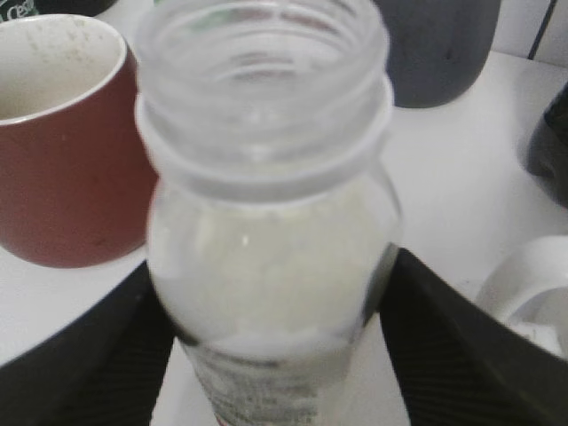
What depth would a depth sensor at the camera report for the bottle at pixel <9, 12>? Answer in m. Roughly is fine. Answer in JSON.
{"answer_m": 0.25}
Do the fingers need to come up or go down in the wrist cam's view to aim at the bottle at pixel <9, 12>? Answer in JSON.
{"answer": "up"}
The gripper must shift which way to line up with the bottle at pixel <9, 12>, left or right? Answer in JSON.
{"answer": "left"}
